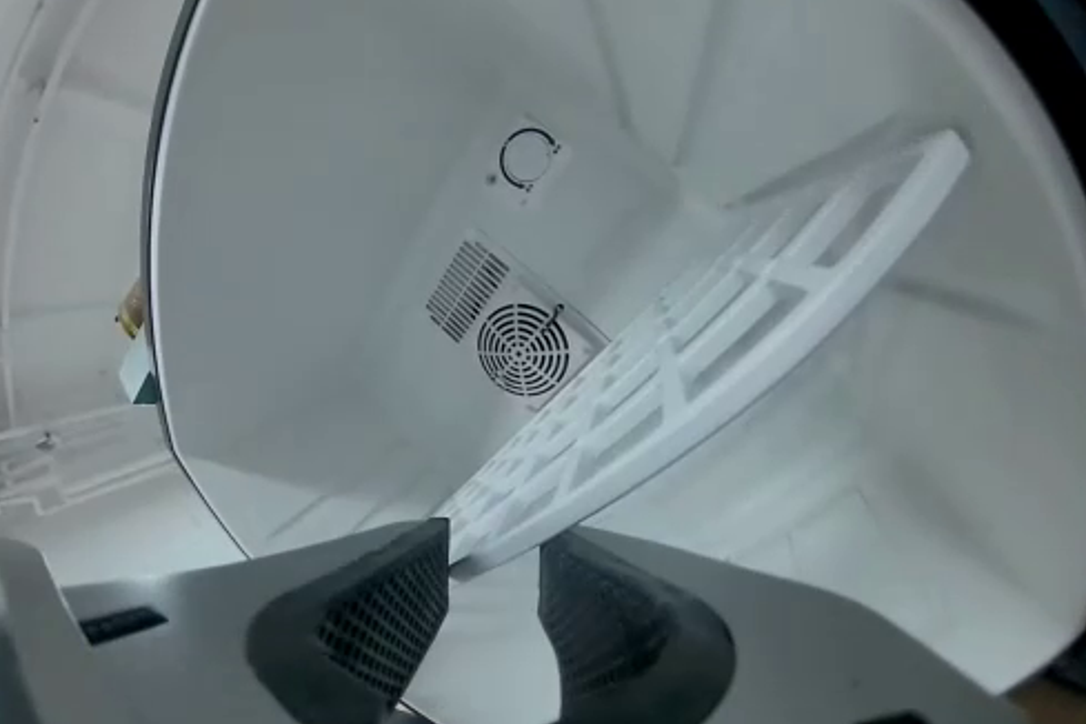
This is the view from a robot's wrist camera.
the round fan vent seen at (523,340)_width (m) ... 0.076
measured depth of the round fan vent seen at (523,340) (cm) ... 26.3
